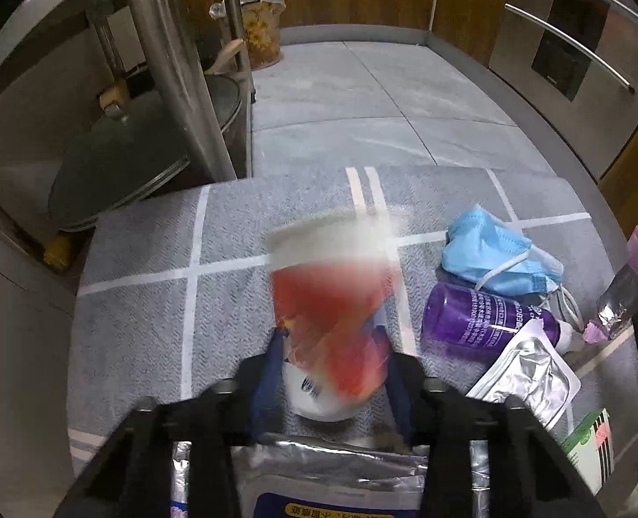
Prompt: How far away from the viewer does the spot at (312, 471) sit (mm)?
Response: Estimated at 95mm.

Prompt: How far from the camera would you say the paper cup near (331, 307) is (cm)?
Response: Maybe 10.9cm.

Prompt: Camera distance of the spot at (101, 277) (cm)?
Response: Somewhere near 16.5cm.

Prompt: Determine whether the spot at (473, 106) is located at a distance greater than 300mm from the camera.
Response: yes

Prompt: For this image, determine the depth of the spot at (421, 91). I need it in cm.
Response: 70.7cm.

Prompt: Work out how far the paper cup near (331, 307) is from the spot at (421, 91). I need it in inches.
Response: Approximately 34.7in.

